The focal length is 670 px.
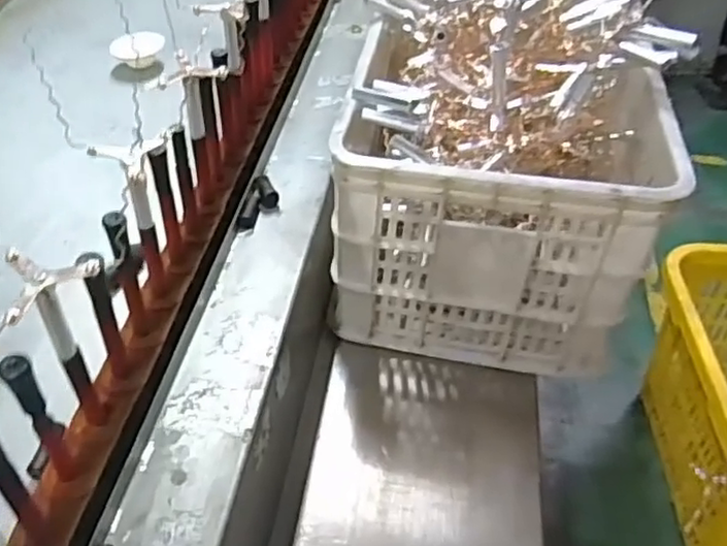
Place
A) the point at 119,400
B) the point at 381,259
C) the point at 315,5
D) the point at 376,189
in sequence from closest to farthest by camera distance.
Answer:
the point at 119,400
the point at 376,189
the point at 381,259
the point at 315,5

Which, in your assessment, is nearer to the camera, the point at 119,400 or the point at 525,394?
the point at 119,400

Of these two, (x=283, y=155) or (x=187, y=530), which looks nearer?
(x=187, y=530)

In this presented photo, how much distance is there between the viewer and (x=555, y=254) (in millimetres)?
760

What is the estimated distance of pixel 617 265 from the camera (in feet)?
2.484

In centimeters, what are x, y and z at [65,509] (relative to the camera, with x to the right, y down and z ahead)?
(-23.0, 18.3, 49.6)

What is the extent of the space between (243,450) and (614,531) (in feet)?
3.978

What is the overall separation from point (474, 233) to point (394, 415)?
0.782ft

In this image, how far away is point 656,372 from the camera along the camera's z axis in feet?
5.182

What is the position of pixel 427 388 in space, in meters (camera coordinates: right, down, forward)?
(0.077, 0.144, 0.857)

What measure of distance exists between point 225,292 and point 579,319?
407 mm

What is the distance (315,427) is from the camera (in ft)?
2.648

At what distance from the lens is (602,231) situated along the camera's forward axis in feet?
2.408

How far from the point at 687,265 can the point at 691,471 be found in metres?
0.403

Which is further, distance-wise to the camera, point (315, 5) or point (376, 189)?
point (315, 5)

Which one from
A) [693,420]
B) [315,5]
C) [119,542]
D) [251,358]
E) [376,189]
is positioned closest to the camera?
[119,542]

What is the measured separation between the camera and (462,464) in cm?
77.8

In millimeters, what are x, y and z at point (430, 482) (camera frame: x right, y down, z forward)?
(71, 232, 764)

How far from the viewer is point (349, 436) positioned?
0.806 metres

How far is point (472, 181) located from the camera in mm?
711

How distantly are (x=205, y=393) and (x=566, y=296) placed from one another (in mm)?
424

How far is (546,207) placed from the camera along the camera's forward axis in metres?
0.707

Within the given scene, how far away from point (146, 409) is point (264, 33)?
2.025 feet
